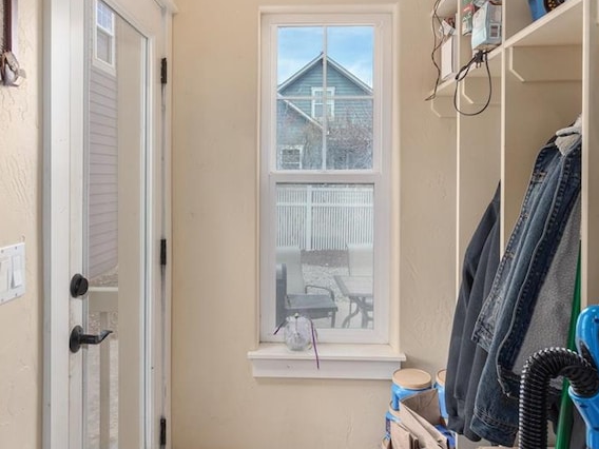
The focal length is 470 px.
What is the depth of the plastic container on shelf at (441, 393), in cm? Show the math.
Endpoints: (441, 369), (443, 422)
True span ≈ 21.3 cm
Span in the image = sqrt((443 - 441)^2 + (422 - 369)^2) = 53 px
Distance from the camera = focal length * true span / span in the image = 470 * 21.3 / 53 = 188.9 cm
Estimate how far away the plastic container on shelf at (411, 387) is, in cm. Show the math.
Endpoints: (390, 403), (431, 376)
True span ≈ 20.7 cm
Span in the image = sqrt((431 - 390)^2 + (403 - 376)^2) = 49 px
Distance from the camera = focal length * true span / span in the image = 470 * 20.7 / 49 = 198.6 cm
